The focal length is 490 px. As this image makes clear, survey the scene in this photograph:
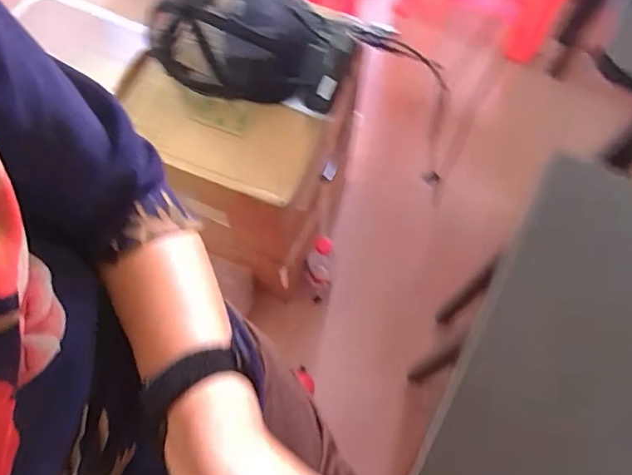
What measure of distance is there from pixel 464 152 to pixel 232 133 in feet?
1.896

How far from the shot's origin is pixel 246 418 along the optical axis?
8.27 inches

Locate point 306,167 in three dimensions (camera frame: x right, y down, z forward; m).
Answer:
(-0.015, -0.095, 0.676)

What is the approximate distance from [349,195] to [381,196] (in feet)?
0.259

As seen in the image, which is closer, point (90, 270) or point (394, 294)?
point (90, 270)

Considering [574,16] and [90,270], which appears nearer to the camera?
[90,270]

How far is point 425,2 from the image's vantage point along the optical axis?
1.316 metres

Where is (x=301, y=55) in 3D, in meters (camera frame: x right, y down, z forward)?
(-0.022, -0.251, 0.687)

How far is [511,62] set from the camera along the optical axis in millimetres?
1289

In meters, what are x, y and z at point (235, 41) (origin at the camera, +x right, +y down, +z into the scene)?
(-0.104, -0.250, 0.629)

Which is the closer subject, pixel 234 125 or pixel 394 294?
pixel 234 125

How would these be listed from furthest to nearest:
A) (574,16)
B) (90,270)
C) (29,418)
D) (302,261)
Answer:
(574,16)
(302,261)
(90,270)
(29,418)

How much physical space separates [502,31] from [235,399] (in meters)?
1.222

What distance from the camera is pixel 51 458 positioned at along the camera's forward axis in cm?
24.5

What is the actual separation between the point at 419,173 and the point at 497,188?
6.48 inches

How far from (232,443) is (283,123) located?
56.3 cm

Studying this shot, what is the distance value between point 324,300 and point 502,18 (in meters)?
0.778

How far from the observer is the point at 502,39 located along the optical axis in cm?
121.2

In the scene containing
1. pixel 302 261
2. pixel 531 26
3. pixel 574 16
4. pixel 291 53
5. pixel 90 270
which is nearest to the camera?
pixel 90 270

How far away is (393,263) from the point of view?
3.746ft

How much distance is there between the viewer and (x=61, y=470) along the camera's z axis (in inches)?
9.69

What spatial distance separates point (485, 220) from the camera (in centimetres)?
106.7

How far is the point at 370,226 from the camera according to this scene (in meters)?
1.175
